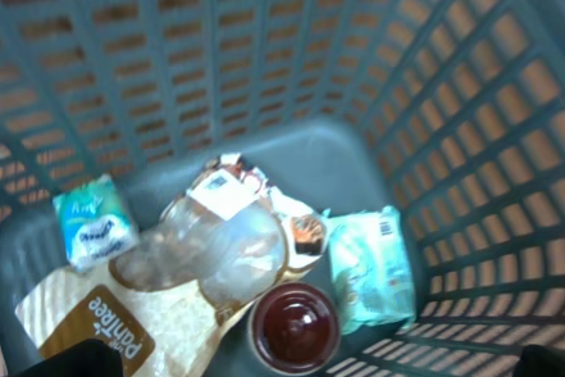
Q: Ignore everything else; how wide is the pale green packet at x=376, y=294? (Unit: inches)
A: Just about 2.9 in.
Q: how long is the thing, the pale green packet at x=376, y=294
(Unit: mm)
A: About 104 mm.
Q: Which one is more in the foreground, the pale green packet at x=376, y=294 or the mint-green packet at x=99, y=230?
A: Looks like the mint-green packet.
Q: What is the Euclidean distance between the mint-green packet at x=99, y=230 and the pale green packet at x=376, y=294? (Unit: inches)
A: Just about 9.2 in.
